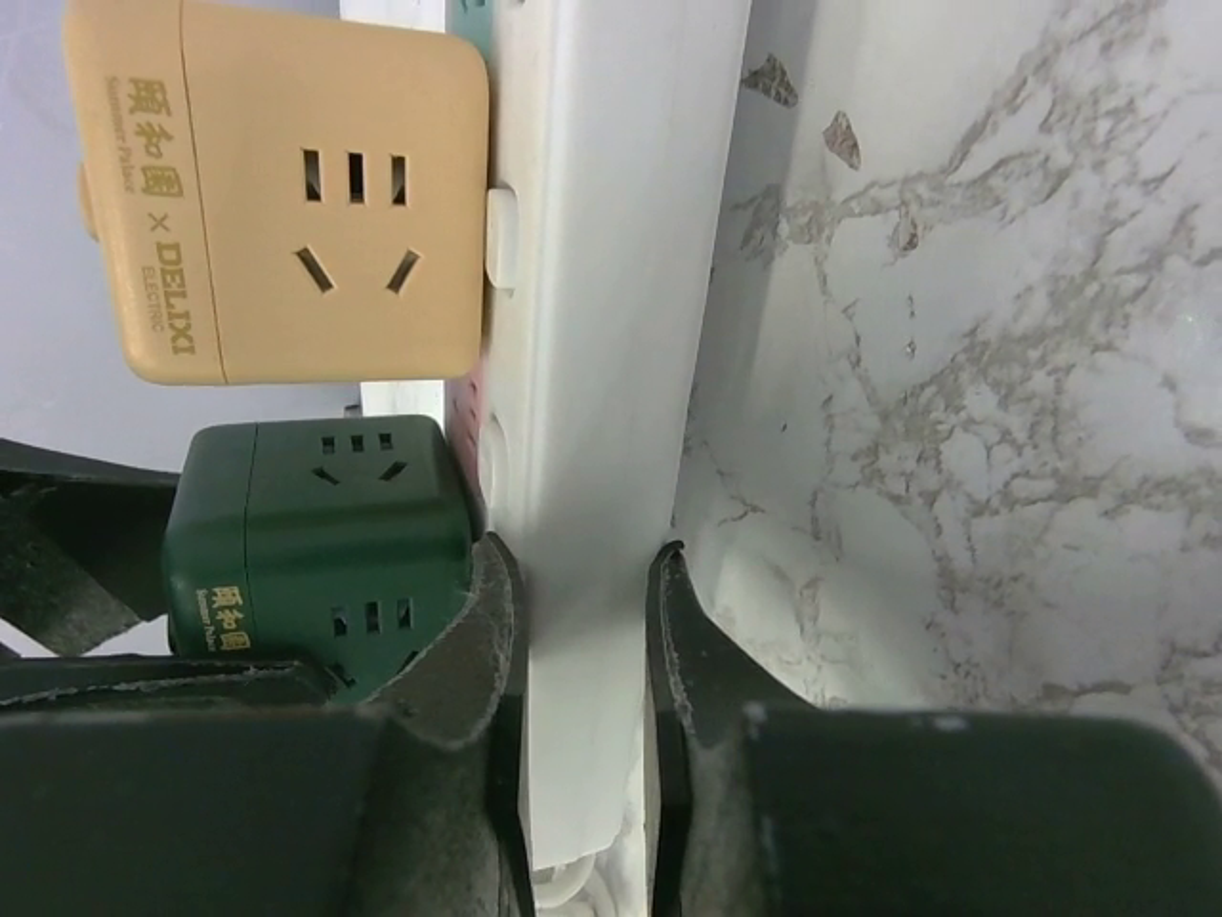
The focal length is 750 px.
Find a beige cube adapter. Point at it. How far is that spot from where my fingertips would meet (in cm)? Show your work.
Where the fingertips would meet: pixel (598, 564), depth ~ 14.9 cm
Beige cube adapter: pixel (287, 176), depth ~ 11.1 cm
Ahead = object depth - fingertip depth = 11.1 - 14.9 = -3.8 cm
Right of the fingertips ~ -4.6 cm
Down from the fingertips ~ -6.3 cm
Straight-line distance = sqrt(ahead**2 + right**2 + down**2) = sqrt((-3.8)**2 + (-4.6)**2 + (-6.3)**2) = 8.7 cm
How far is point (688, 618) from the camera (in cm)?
10.3
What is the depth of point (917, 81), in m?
0.098
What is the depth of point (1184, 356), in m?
0.077
